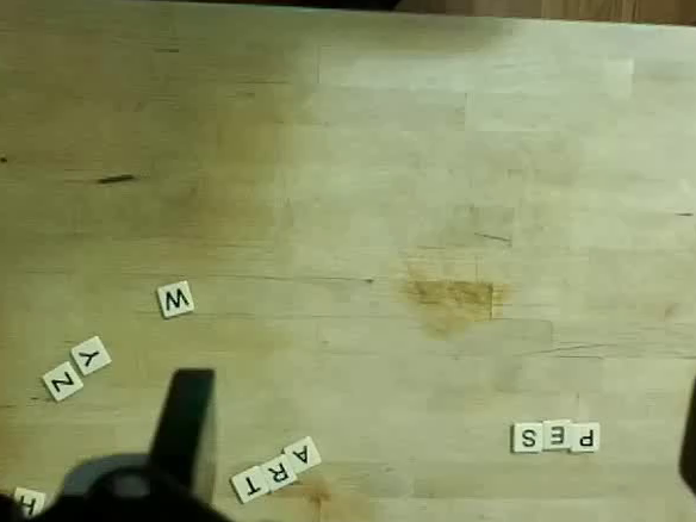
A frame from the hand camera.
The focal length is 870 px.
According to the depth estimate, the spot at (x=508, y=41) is 0.55 meters from the camera.
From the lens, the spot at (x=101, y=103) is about 0.52 meters away.
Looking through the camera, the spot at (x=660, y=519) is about 0.59 meters away.
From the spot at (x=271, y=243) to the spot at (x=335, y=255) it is 0.04 meters.
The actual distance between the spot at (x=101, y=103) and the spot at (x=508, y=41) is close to 0.25 meters.
